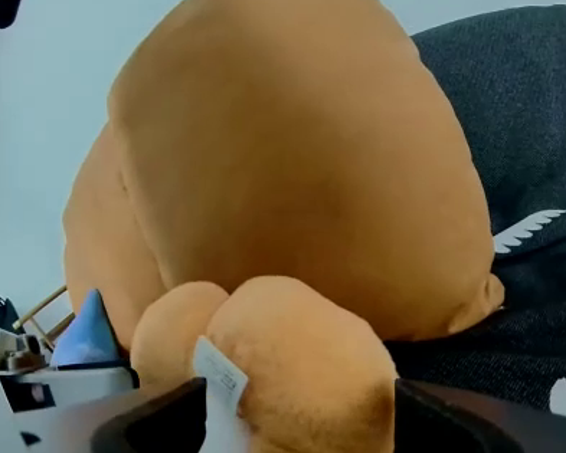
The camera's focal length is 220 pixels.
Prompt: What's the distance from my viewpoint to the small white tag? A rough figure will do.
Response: 10cm

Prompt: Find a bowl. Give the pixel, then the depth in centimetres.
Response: bowl not found

